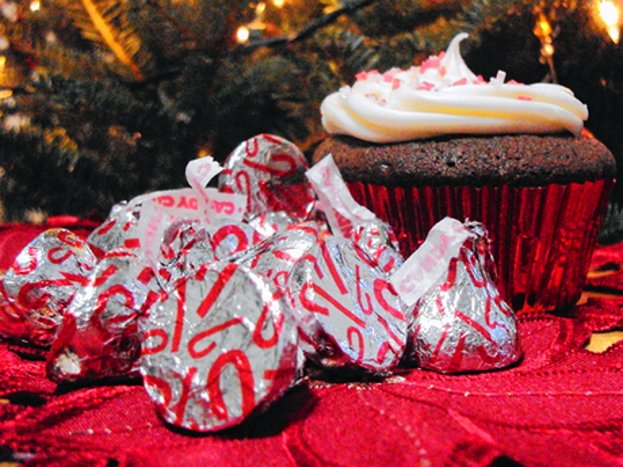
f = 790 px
1. Say the depth of the chocolate cake seen at x=471, y=161. Measure in millimetres. Just the number.
173
2. Is the white frosting swirl seen at x=446, y=103 or the foil-wrapped chocolate candy seen at x=218, y=348 the nearer one?
foil-wrapped chocolate candy
3. Give me the width of the foil-wrapped chocolate candy seen at x=218, y=348, please. Measure in millimetres. Just the number.
24
4. What is the true length of the cupcake seen at x=478, y=169, not its size in pixels? Measure in millimetres. Just the number.
65
5. Let me know the depth of the white paper tag seen at x=184, y=206. Measure in millimetres. Just the number.
169
